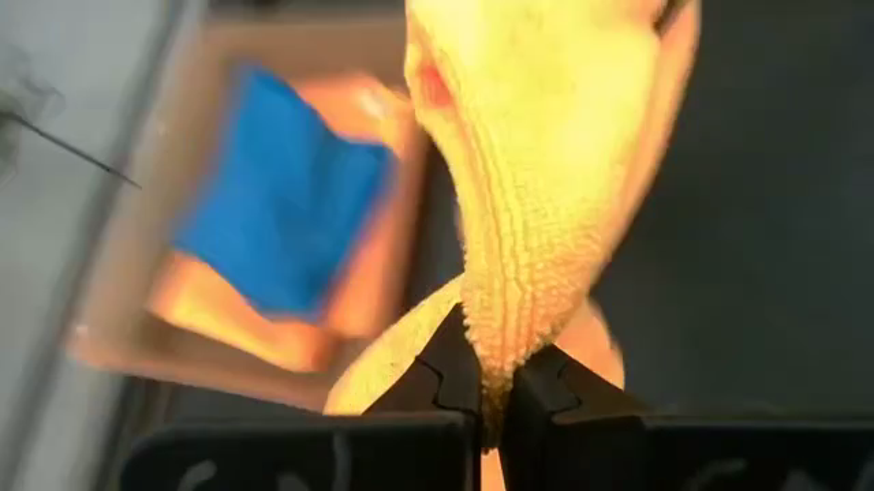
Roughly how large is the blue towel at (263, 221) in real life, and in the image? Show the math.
Physical size ≈ 13.0 cm
Edges: (231, 283), (319, 116)
Apparent size = sqrt((319 - 231)^2 + (283 - 116)^2) = 189 px
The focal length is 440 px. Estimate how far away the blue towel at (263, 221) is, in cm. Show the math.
Distance from the camera = focal length * physical size / apparent size = 440 * 13.0 / 189 = 30.3 cm
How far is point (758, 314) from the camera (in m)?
0.255
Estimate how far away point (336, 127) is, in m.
0.319
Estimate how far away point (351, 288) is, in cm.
27.6
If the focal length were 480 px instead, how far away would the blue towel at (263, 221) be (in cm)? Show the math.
Distance from the camera = focal length * physical size / apparent size = 480 * 13.0 / 189 = 33.0 cm
